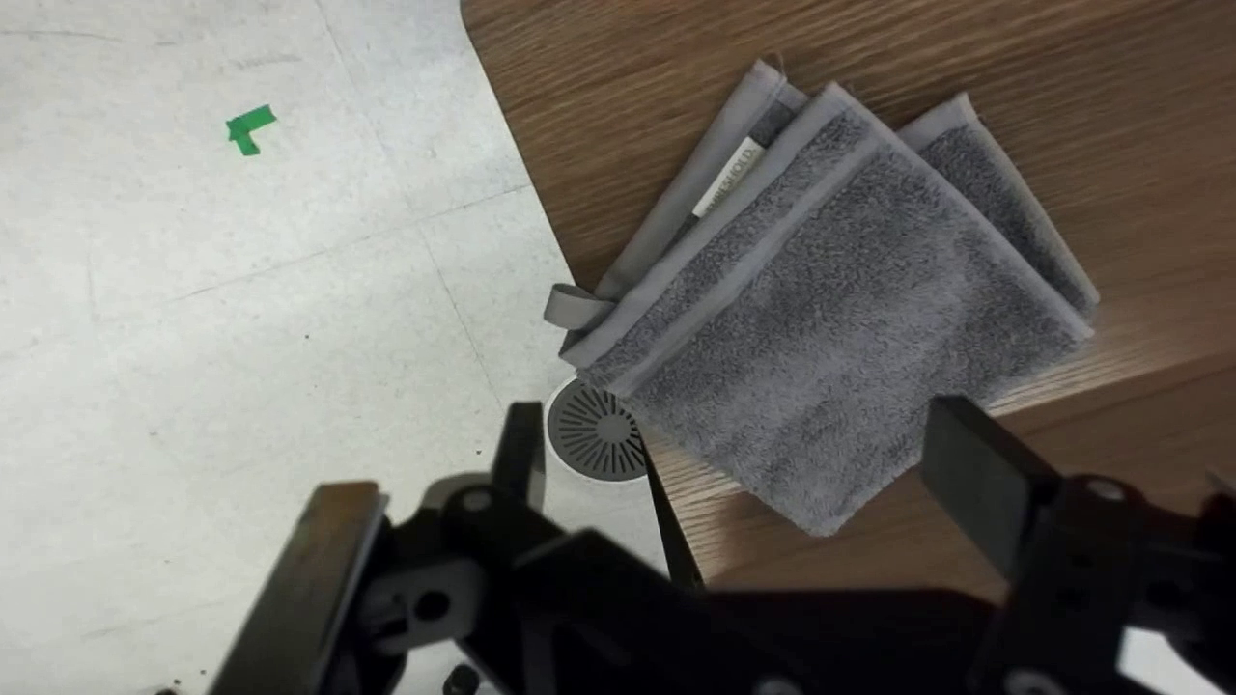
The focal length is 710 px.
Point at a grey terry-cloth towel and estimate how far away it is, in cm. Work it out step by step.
Location: (843, 300)
Opposite edges: (708, 463), (968, 200)
Apparent size = √((968 - 708)² + (463 - 200)²) = 370 px
Real size ≈ 18.6 cm
Distance from the camera = focal length × real size / apparent size = 710 × 18.6 / 370 = 35.7 cm
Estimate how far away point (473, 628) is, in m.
0.114
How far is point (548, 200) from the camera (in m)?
0.336
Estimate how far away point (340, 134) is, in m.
1.053
